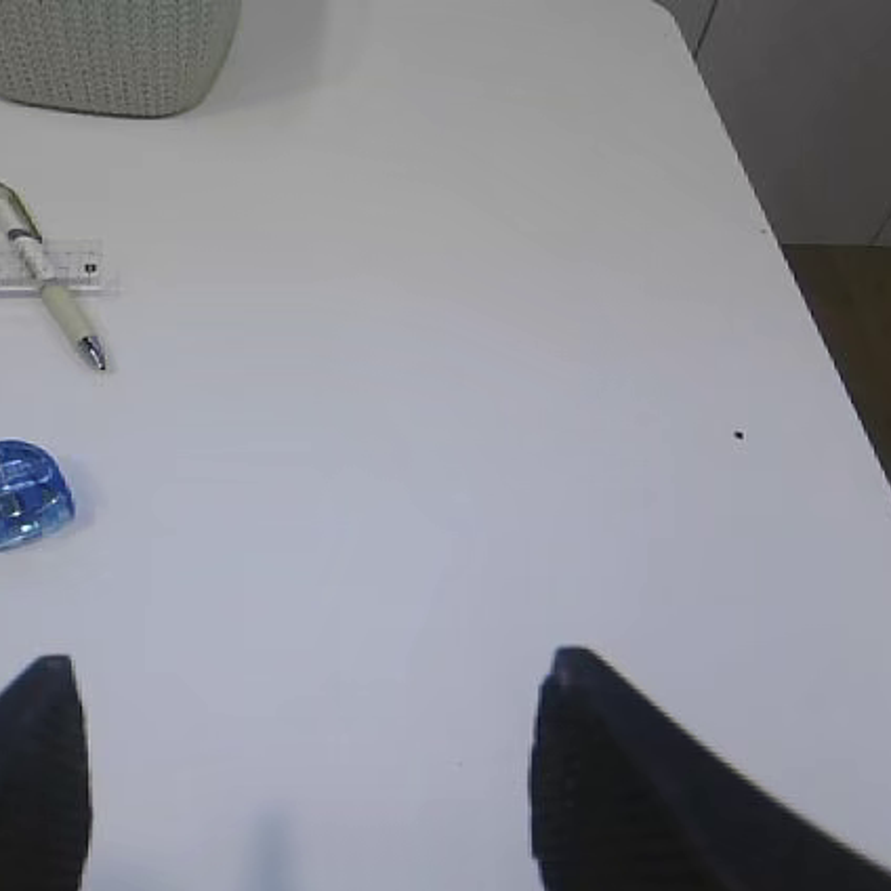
how far do I still have to push forward to be even with the blue pencil sharpener
(Unit: centimeters) Reply in plain English. To be level with the blue pencil sharpener, the gripper must still advance 24.4 cm.
Which way is the blue pencil sharpener from the fingertips, left or right, and how far? (Unit: centimeters) Reply in plain English. The left/right displacement of the blue pencil sharpener relative to the tool tip is 10.2 cm left.
